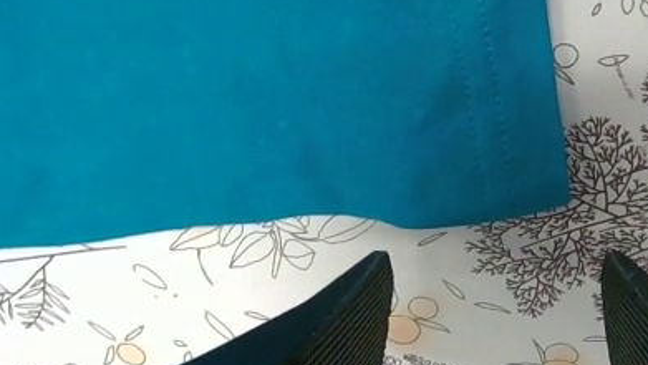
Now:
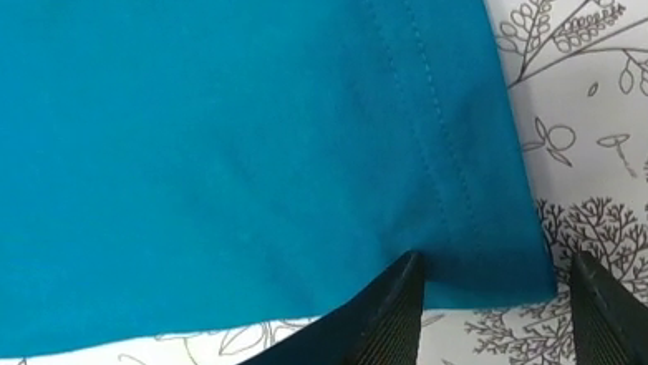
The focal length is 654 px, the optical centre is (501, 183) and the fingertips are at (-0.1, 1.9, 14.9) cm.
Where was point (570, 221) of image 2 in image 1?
[570, 140]
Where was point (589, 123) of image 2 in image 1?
[591, 42]
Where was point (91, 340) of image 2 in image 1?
[123, 230]
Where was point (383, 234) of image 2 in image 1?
[412, 131]
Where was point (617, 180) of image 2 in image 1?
[615, 99]
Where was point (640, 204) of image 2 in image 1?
[636, 125]
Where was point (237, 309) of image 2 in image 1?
[268, 203]
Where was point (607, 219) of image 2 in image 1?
[605, 139]
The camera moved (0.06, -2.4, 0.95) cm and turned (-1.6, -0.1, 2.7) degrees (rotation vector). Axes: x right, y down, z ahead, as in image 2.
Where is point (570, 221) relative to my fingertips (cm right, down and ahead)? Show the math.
In image 1: (570, 140)
Lens distortion: small
Without the rotation = (570, 140) rotated by (1.6, 0.1, -2.7) degrees = (569, 118)
Parallax in y = 118 − 221 = -103 px
Pixels from centre = 118 − 183 = -65 px
Depth = (focal length × move down − pixels from centre × move ahead) / parallax = (654 × (-2.4) − (-65) × 0.95) / (-103) = (-1569.6 − (-61.75)) / (-103) = -1507.85 / (-103) = 14.6 cm
Right of the camera = (x − centre x) × depth / focal length = (570 − 501) × 14.6 / 654 = 1.5 cm
Down from the camera = (y − centre y) × depth / focal length = (221 − 183) × 14.6 / 654 = 0.8 cm
From the fingertips = (right, down, depth) − fingertips = (1.5, 0.8, 14.6) − (-0.1, 1.9, 14.9) = (1.6, -1.1, -0.3) cm
If I closed now, would that point be between the fingertips? maybe
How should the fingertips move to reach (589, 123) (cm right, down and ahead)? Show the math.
In image 1: (591, 42)
Lens distortion: small
Without the rotation = (591, 42) rotated by (1.6, 0.1, -2.7) degrees = (586, 19)
Parallax in y = 19 − 123 = -104 px
Pixels from centre = 19 − 183 = -164 px
Depth = (focal length × move down − pixels from centre × move ahead) / parallax = (654 × (-2.4) − (-164) × 0.95) / (-104) = (-1569.6 − (-155.8)) / (-104) = -1413.8 / (-104) = 13.6 cm
Right of the camera = (x − centre x) × depth / focal length = (589 − 501) × 13.6 / 654 = 1.8 cm
Down from the camera = (y − centre y) × depth / focal length = (123 − 183) × 13.6 / 654 = -1.2 cm
From the fingertips = (right, down, depth) − fingertips = (1.8, -1.2, 13.6) − (-0.1, 1.9, 14.9) = (1.9, -3.1, -1.3) cm
If I closed now, would that point be between the fingertips? no
